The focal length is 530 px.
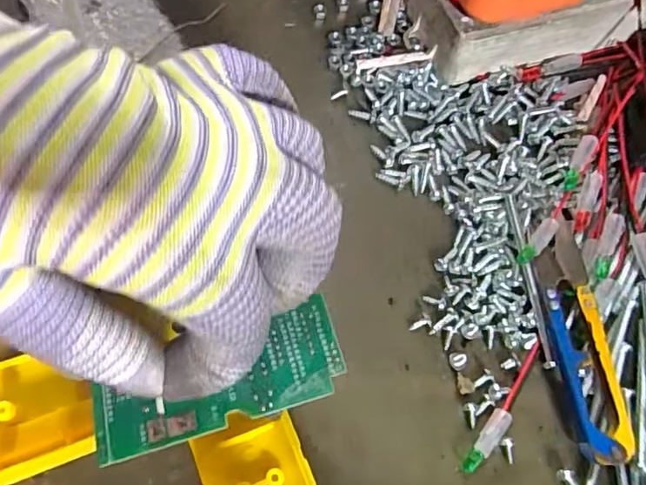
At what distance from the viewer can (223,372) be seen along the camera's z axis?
0.145 metres

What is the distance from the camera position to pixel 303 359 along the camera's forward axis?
0.544 ft

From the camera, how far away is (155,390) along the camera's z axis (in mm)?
152

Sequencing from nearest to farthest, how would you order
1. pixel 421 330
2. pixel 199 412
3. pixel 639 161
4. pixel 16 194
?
pixel 16 194
pixel 199 412
pixel 421 330
pixel 639 161

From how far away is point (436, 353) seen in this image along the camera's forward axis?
216 mm

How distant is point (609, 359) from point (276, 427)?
0.435ft

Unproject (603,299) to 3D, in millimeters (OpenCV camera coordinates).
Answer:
(115, 24, 226)

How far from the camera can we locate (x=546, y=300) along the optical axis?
0.722ft

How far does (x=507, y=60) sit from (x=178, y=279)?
0.686ft

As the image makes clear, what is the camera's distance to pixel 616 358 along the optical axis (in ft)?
0.706

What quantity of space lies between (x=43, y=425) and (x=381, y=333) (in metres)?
0.129

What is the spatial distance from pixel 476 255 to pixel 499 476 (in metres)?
0.088

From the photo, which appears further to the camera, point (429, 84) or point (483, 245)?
point (429, 84)

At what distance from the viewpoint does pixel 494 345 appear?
21.8 centimetres

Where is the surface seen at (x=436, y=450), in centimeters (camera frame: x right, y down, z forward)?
(4.2, 7.8, 20.0)

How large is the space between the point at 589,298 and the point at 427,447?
8.9cm

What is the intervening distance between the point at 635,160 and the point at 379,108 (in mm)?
119

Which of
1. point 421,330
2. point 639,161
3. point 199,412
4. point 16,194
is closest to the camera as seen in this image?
point 16,194

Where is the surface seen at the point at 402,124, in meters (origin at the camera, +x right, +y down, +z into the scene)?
(0.037, -0.055, 0.254)

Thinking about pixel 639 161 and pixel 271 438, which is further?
pixel 639 161

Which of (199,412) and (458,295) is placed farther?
(458,295)

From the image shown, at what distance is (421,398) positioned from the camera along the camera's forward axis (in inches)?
8.16

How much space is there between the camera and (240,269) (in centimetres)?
13.1
